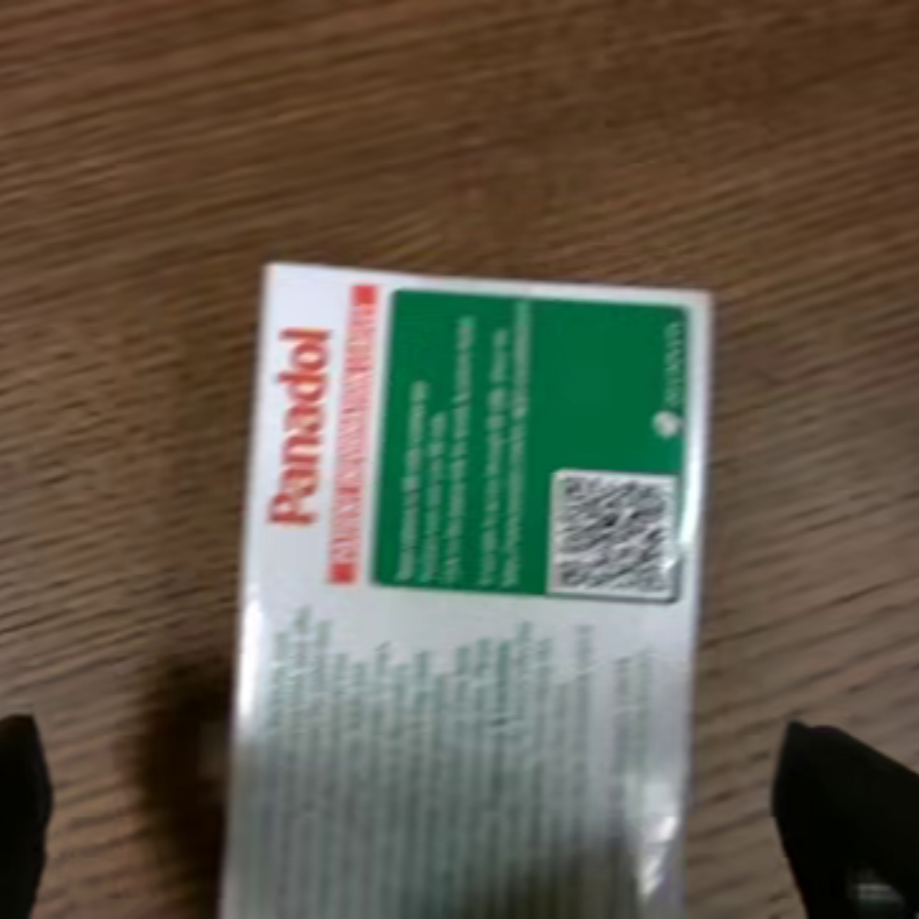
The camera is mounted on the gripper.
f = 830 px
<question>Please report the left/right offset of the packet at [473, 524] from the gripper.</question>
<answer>right 5 millimetres</answer>
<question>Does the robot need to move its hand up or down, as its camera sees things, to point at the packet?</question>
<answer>up</answer>
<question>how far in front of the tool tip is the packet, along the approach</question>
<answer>8 millimetres</answer>
